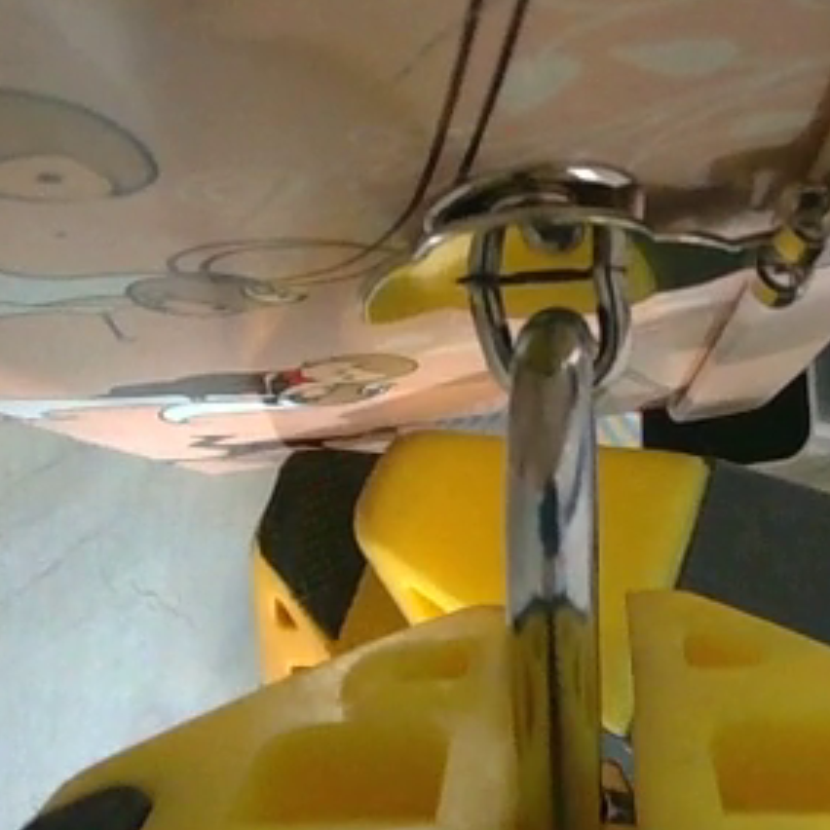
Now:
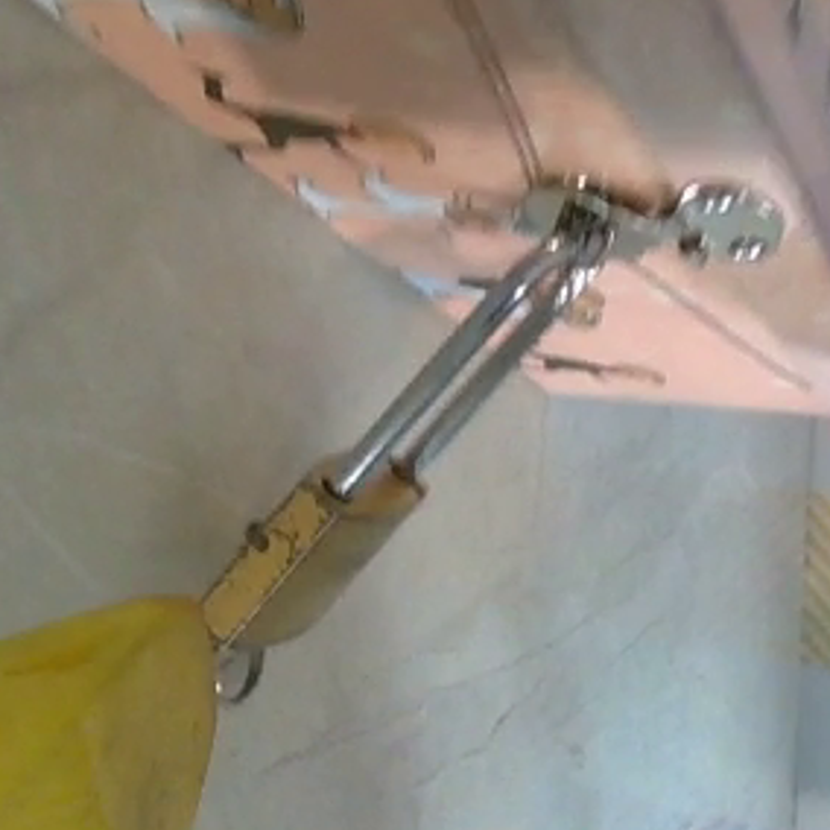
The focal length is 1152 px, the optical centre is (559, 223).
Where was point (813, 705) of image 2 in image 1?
hidden
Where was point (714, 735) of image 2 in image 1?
[163, 652]
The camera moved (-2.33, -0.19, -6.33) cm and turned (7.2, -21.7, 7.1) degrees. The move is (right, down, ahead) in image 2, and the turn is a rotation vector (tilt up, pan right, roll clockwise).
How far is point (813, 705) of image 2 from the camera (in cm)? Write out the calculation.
Match in image 1: hidden, so can't triangulate
Estimated depth ≈ 58.7 cm
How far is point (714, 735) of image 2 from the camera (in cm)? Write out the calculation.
Match in image 1: (163, 652)
Lens distortion: small
Without the rotation = (163, 652) rotated by (-7.2, 21.7, -7.1) degrees = (669, 822)
Disparity in y = 822 − 735 = 87 px
Pixels from centre = 822 − 223 = 599 px
Depth = (focal length × move down − pixels from centre × move ahead) ÷ disparity = (1152 × (-0.19) − 599 × (-6.33)) ÷ 87 = (-218.88 − (-3791.67)) ÷ 87 = 3572.79 ÷ 87 = 41.1 cm
